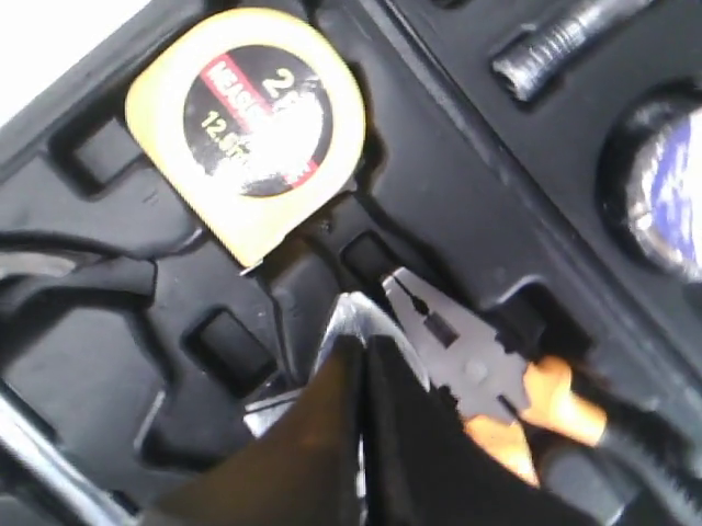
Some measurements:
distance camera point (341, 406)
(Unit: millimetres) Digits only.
85
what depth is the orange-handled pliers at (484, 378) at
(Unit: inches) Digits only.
6.9
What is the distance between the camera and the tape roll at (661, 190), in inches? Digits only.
6.2
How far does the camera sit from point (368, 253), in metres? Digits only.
0.182
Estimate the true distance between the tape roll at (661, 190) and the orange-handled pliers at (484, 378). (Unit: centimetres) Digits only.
7.7
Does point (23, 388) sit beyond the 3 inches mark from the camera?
yes
